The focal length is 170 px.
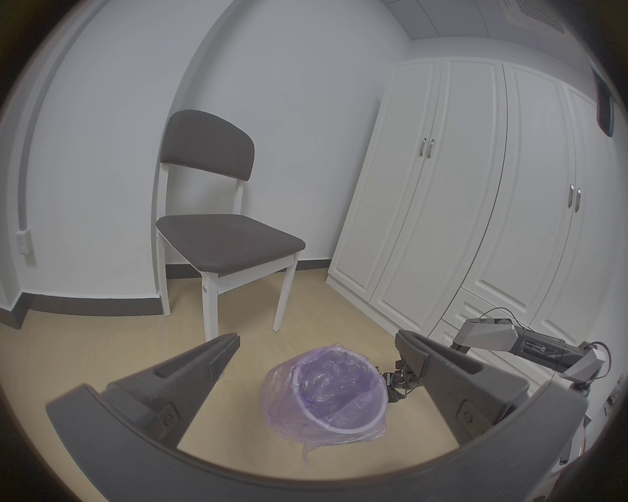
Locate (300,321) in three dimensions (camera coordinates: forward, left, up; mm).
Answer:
(829, 65, -356)

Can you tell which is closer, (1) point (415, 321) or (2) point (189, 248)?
(2) point (189, 248)

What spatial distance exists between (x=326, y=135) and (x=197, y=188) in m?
0.85

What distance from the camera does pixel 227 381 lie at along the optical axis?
428 mm

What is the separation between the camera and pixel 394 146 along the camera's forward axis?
33.38 inches

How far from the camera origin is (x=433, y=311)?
0.71 meters

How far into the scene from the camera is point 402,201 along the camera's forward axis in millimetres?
844

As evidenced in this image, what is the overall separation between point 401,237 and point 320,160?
713 mm

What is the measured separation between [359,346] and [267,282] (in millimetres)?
670

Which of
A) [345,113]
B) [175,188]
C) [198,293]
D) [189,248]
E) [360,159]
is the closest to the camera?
[189,248]

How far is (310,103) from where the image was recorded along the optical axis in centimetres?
82.1

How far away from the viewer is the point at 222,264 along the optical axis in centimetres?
29.5

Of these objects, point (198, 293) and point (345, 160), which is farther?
point (345, 160)

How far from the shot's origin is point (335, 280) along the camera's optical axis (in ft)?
4.05

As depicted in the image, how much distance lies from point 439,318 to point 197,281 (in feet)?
4.25

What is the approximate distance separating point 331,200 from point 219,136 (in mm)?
914

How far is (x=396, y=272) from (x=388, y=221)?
0.955ft

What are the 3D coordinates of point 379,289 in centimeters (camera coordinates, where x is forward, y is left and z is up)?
(95.3, -39.3, -22.4)

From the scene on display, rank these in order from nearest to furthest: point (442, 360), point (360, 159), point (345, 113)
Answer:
1. point (442, 360)
2. point (345, 113)
3. point (360, 159)

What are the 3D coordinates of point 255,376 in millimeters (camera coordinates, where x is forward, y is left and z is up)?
(482, 198, -429)

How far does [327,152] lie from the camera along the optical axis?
1.05m

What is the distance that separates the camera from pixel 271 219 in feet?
3.39

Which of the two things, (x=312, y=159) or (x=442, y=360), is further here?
(x=312, y=159)
